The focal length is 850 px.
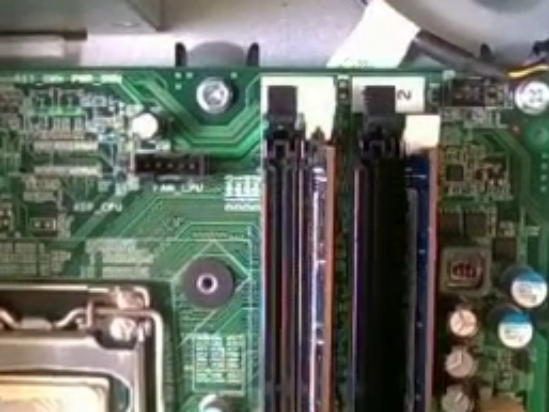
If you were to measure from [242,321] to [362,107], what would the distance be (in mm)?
57

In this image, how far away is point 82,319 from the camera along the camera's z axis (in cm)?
19.5

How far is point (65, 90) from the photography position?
194 mm

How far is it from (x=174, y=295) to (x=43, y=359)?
0.111 ft

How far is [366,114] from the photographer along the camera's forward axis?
180 mm

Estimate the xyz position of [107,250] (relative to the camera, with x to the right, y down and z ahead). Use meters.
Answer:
(-0.039, 0.011, 0.196)

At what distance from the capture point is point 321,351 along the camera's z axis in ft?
0.593

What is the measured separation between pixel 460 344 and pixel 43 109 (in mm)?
109

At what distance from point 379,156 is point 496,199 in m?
0.039

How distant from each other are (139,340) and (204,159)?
45mm

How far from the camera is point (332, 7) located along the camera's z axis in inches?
7.88

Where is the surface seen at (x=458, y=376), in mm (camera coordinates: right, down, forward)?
(41, 38, 186)

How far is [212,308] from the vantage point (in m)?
0.197

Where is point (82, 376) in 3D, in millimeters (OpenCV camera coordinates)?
(-45, 40, 195)

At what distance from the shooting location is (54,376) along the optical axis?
19.4 centimetres

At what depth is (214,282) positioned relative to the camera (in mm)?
196

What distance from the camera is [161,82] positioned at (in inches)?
7.64

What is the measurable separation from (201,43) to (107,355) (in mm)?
77
